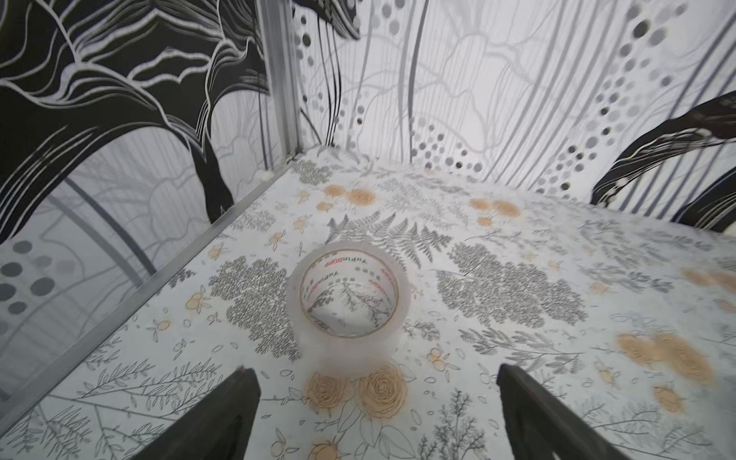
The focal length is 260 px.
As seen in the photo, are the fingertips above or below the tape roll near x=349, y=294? The fingertips appear below the tape roll near x=349, y=294 in the photo.
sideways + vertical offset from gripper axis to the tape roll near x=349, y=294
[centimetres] Go 2.2 centimetres left and 7.9 centimetres down.
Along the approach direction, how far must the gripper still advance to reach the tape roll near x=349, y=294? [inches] Roughly 5.5 inches ahead of the tips.
